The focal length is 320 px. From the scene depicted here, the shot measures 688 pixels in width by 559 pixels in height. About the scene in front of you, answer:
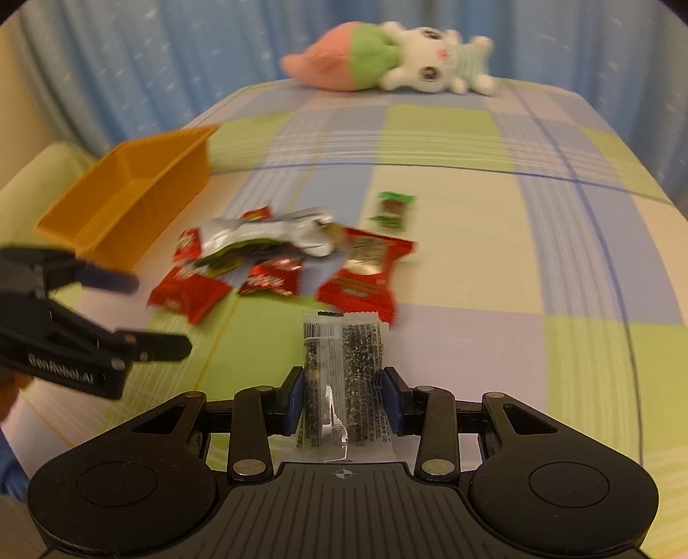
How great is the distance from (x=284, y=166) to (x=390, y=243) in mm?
205

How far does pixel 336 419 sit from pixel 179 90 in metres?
1.015

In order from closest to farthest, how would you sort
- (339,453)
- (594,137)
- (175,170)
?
(339,453)
(175,170)
(594,137)

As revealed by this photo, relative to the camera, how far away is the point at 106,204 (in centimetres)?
39.9

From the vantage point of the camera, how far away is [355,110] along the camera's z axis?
0.416m

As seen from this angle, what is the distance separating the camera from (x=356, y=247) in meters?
0.201

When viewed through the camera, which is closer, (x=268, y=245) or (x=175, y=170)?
(x=268, y=245)

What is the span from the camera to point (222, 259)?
0.244 meters

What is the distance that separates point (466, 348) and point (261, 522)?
162 mm

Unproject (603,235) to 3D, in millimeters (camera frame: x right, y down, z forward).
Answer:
(229, -54, 210)

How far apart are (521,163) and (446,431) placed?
32.4cm

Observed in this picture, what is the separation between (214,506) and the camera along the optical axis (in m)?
0.045

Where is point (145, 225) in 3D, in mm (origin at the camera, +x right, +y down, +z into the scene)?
(-201, -74, 278)

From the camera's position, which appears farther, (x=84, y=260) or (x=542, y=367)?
(x=84, y=260)

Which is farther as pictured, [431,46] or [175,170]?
[431,46]

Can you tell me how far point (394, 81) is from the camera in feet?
1.384

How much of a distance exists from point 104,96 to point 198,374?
1201 mm

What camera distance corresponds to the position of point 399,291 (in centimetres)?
21.3

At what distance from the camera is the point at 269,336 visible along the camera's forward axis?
20.7 centimetres

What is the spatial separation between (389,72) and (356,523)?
0.546 m

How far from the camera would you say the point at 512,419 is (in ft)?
0.251

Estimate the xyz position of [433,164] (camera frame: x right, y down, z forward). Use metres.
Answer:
(0.092, -0.136, 0.299)

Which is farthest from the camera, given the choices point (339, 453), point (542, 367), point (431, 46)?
point (431, 46)
